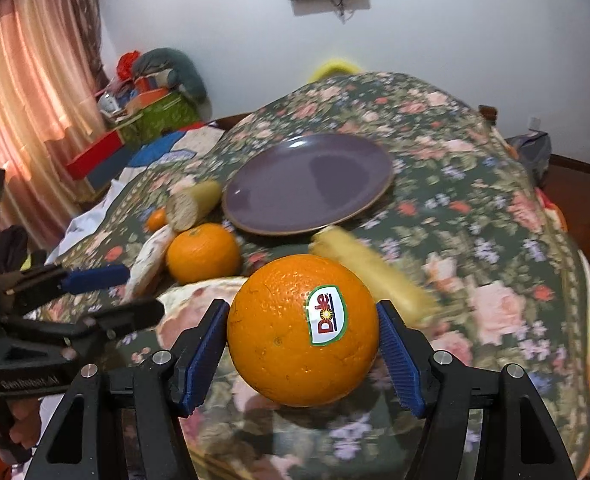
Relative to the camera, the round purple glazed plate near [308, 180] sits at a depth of 30.7 centimeters.
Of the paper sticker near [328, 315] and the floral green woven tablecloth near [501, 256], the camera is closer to the paper sticker.
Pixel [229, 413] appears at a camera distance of 13.1 centimeters.
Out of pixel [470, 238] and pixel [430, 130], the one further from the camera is pixel [430, 130].
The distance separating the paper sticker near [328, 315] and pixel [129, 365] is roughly 17.3 centimeters.
